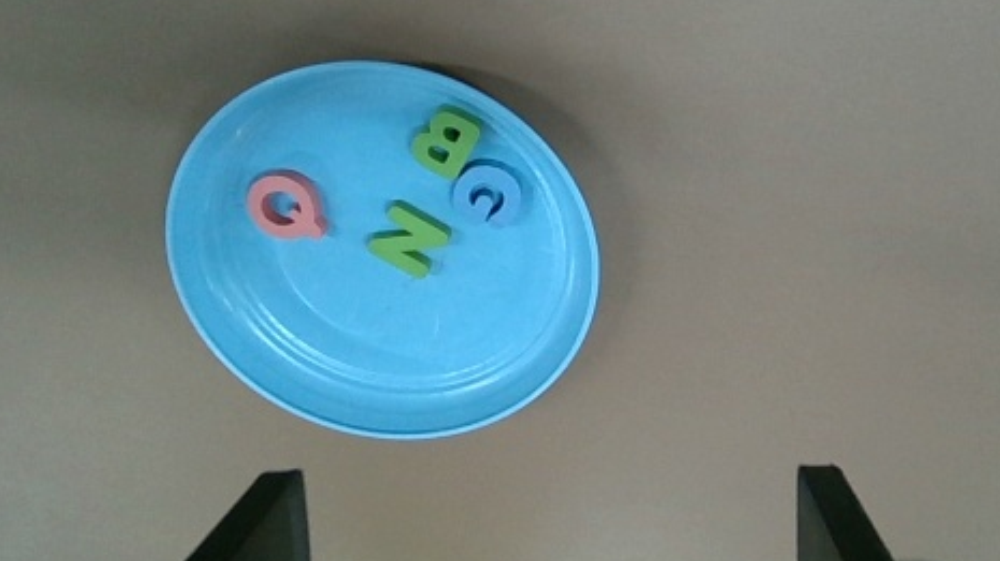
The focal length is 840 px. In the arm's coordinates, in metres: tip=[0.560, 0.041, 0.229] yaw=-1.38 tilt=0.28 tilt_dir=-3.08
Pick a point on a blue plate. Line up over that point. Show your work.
Blue plate: pixel (383, 241)
Spot straight below the gripper: (595, 114)
Error right in the picture ≈ -0.100 m
Error up in the picture ≈ -0.058 m
Picture right, in the arm's axes = (cos(yaw), sin(yaw)) = (cos(-1.38), sin(-1.38)) = (0.190, -0.982)
Picture up, in the arm's axes = (-sin(yaw), cos(yaw)) = (0.982, 0.190)
Move = error right * picture right + error up * picture up = -0.100 * (0.190, -0.982) + (-0.058) * (0.982, 0.190) = (-0.076, 0.087) m
Target = tip + move = (0.560, 0.041) + (-0.076, 0.087) = (0.484, 0.128) m
Length of the move = sqrt((-0.076)^2 + 0.087^2) = 0.116 m
Already lined up (within 0.02 m)? 0.116 >= 0.02, so no
